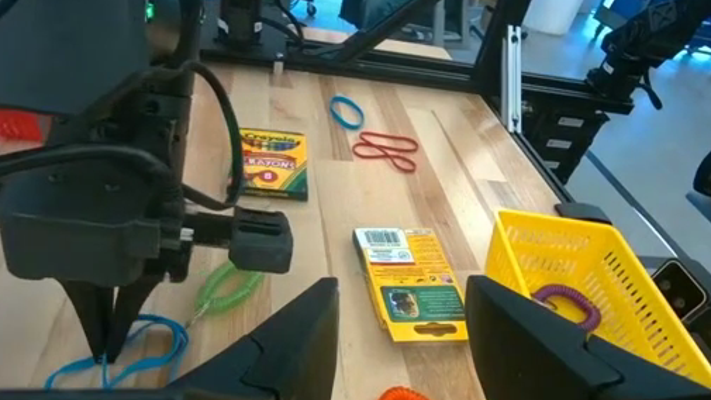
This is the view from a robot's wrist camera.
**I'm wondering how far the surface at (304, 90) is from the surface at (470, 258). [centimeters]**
32.3cm

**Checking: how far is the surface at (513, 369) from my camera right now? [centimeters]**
7.9cm

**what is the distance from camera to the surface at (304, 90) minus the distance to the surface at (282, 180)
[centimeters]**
17.8cm

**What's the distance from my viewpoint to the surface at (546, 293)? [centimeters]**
36.7cm

